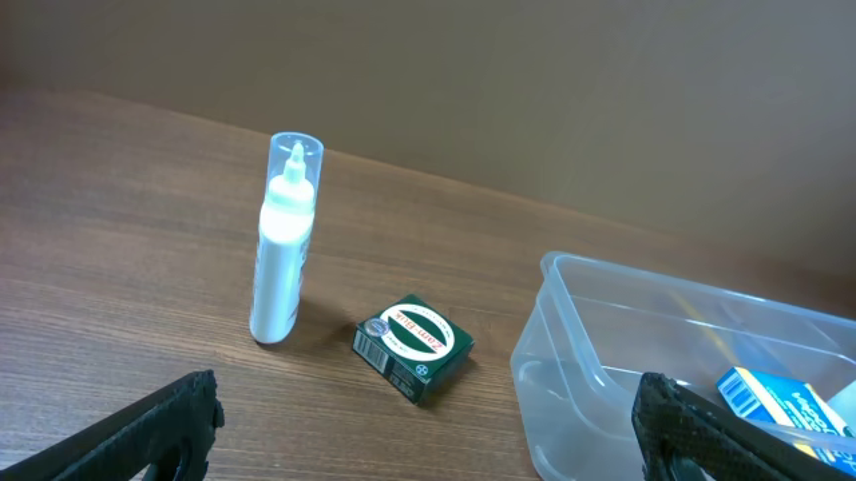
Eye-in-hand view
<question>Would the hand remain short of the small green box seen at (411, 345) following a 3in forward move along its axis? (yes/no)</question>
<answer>Yes</answer>
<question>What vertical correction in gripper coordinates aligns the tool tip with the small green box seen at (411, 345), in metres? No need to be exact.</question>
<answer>down: 0.12</answer>
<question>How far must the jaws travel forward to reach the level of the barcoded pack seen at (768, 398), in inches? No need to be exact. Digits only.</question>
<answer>7</answer>
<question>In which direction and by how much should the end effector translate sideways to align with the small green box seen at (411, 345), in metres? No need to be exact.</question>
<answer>left: 0.01</answer>
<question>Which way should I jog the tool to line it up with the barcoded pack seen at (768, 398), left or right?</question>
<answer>right</answer>
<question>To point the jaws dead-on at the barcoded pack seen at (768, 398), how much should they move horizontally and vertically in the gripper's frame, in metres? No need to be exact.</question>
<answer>right: 0.27 and down: 0.19</answer>
